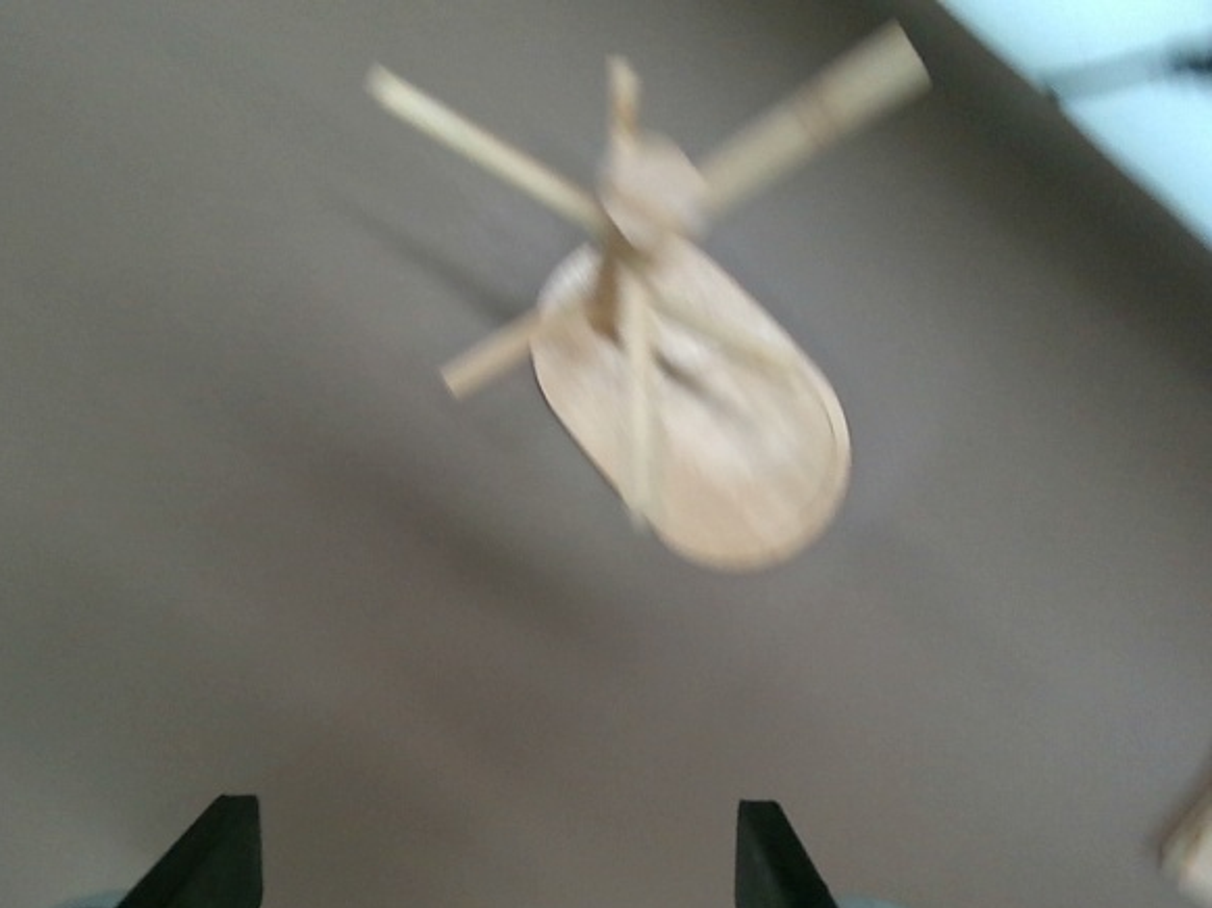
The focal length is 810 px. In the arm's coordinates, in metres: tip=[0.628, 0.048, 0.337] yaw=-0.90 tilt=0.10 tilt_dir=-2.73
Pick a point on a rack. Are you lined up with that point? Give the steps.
Rack: pixel (711, 417)
Where the gripper would land: (549, 507)
Error right in the picture ~ 0.098 m
Error up in the picture ~ 0.054 m
Picture right, in the arm's axes = (cos(yaw), sin(yaw)) = (cos(-0.90), sin(-0.90)) = (0.622, -0.783)
Picture up, in the arm's axes = (-sin(yaw), cos(yaw)) = (0.783, 0.622)
Move = error right * picture right + error up * picture up = 0.098 * (0.622, -0.783) + 0.054 * (0.783, 0.622) = (0.103, -0.043) m
New position = tip + move = (0.628, 0.048) + (0.103, -0.043) = (0.731, 0.005) m
Distance to move = sqrt(0.103**2 + (-0.043)**2) = 0.112 m
Lined up (within 0.02 m)? 0.112 >= 0.02, so no
